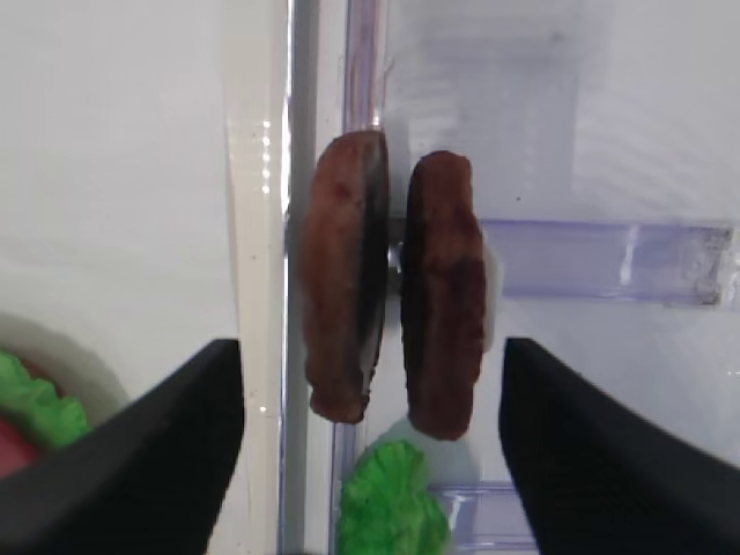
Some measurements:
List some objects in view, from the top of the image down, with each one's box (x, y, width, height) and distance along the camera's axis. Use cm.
1. clear plastic container: [331, 0, 409, 553], 22.4 cm
2. green leafy vegetable: [0, 352, 91, 98], 22.5 cm
3. red radish: [0, 419, 42, 60], 21.9 cm
4. green leafy vegetable: [338, 442, 112, 113], 24.7 cm

